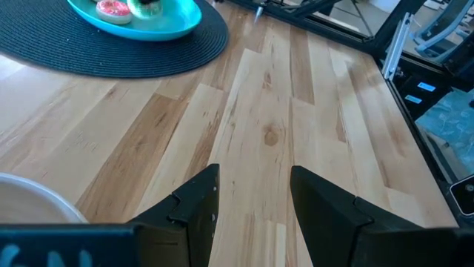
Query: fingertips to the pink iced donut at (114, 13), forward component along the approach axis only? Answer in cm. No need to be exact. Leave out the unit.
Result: 29
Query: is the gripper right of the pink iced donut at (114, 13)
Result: Yes
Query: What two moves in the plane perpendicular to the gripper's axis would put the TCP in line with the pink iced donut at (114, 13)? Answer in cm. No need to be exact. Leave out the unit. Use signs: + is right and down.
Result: [-19, -10]
